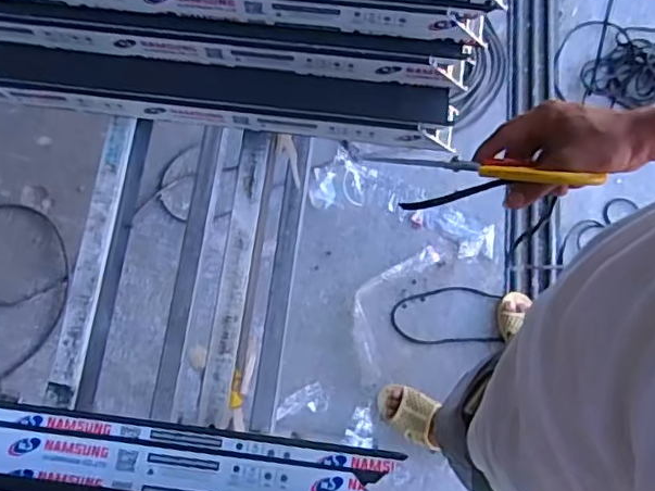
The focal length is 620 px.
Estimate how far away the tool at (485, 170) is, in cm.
57.9
